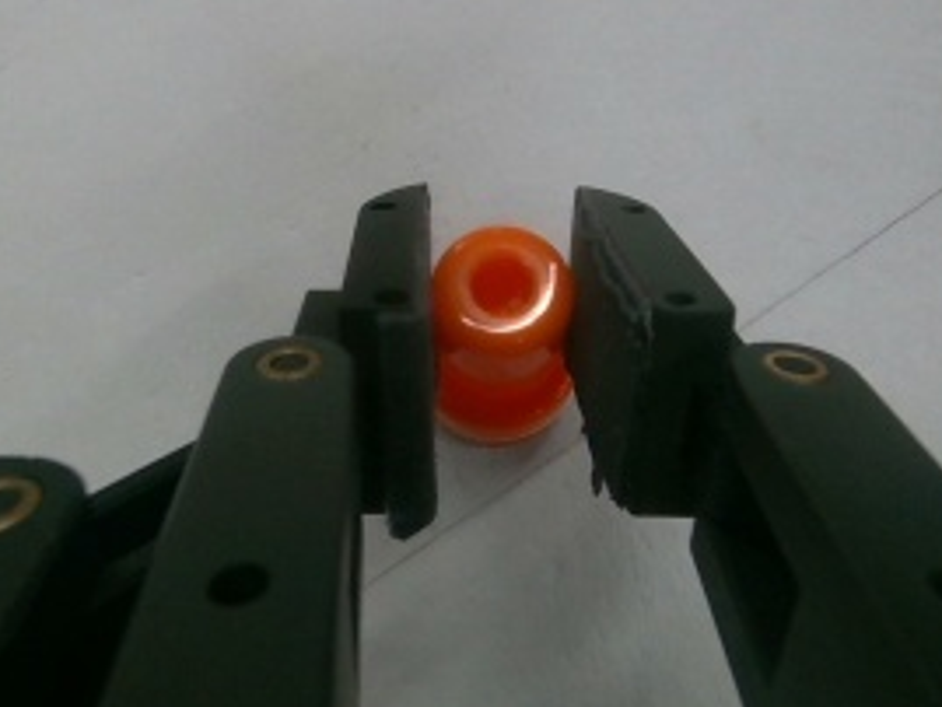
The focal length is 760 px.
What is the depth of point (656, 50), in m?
0.148
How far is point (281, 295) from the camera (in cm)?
13.4
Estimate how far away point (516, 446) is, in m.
0.122
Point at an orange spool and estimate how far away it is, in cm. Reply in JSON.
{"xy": [502, 278], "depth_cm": 10.7}
